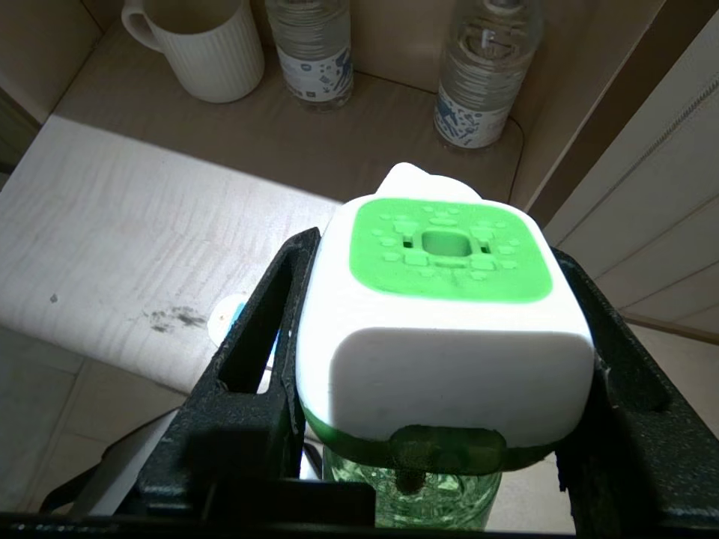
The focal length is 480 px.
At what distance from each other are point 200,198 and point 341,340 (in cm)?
44.2

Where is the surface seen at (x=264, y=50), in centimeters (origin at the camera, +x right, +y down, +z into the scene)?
(-10.2, -23.6, 52.9)

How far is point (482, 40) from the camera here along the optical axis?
348 mm

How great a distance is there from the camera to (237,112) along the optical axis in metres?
0.513

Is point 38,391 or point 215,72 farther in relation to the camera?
point 38,391

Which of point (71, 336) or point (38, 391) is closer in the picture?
point (71, 336)

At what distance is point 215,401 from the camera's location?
3.05 inches

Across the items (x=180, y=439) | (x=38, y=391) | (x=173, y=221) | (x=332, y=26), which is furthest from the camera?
(x=38, y=391)

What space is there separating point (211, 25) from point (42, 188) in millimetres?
229

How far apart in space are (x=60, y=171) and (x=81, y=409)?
839mm

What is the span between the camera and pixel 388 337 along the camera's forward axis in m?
0.072

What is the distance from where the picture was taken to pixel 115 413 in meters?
1.132

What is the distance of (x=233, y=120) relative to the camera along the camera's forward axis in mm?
509

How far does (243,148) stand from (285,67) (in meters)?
0.094

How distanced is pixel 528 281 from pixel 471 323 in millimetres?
16

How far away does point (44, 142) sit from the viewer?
0.507m

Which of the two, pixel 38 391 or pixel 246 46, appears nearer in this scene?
pixel 246 46

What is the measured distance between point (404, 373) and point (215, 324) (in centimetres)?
36.5

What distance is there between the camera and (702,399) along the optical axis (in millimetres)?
1096

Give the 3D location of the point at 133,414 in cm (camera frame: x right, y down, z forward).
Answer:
(-51.1, 33.0, 112.7)

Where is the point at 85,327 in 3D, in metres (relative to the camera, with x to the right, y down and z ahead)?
(-0.242, 0.051, 0.441)

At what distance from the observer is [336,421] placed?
0.077 metres

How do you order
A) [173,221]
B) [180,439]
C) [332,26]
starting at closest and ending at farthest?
[180,439]
[332,26]
[173,221]
